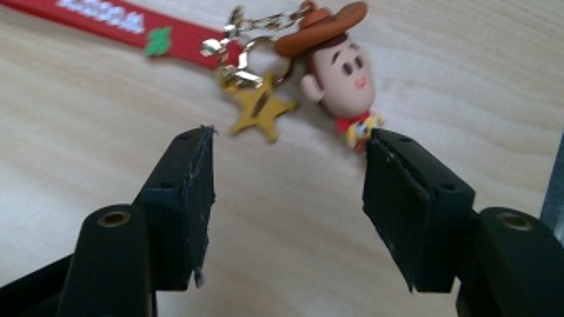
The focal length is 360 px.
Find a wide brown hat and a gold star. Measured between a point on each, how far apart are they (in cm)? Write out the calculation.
Wide brown hat: at (322, 25), depth ≈ 13.4 cm
Gold star: at (261, 105), depth ≈ 15.5 cm
Gap in the image plane ≈ 3.6 cm
Depth gap = 15.5 - 13.4 = 2.1 cm
Distance = sqrt(gap in the image plane^2 + depth gap^2) = sqrt(3.6^2 + 2.1^2) = 4.2 cm
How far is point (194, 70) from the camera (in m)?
0.16
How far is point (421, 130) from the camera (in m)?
0.17
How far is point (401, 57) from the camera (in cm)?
17.0
